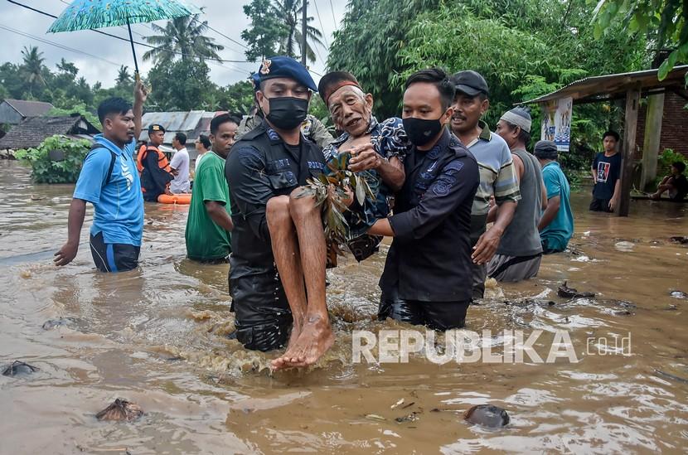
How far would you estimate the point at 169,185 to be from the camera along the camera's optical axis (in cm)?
1295

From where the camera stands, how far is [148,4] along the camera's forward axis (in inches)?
244

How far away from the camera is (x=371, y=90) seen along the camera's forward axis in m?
16.9

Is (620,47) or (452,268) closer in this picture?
(452,268)

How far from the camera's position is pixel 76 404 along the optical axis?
263 cm

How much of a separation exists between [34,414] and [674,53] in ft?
14.6

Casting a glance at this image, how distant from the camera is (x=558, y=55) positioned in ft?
49.0

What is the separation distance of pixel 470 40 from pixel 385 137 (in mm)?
11798

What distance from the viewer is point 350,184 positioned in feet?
9.96

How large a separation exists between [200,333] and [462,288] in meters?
1.85

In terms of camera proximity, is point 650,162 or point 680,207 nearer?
point 680,207

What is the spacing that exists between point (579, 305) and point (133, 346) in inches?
138

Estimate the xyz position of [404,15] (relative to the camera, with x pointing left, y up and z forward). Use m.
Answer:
(-1.78, 6.27, 16.59)

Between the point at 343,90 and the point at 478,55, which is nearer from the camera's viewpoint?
the point at 343,90

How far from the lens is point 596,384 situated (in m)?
2.94

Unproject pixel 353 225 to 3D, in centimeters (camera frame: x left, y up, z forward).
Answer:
(-5, 1, 321)

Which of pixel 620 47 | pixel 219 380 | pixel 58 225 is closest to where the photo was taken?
pixel 219 380

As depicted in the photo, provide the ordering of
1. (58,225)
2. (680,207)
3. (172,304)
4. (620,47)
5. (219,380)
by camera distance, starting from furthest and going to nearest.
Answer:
(620,47) > (680,207) > (58,225) > (172,304) > (219,380)

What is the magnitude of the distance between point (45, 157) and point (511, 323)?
62.9 ft

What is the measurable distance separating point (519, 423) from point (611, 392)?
0.67 meters

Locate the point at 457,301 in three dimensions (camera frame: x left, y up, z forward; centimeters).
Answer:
(-69, -45, 342)

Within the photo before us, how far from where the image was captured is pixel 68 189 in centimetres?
1706

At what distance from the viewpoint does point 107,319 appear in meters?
4.37
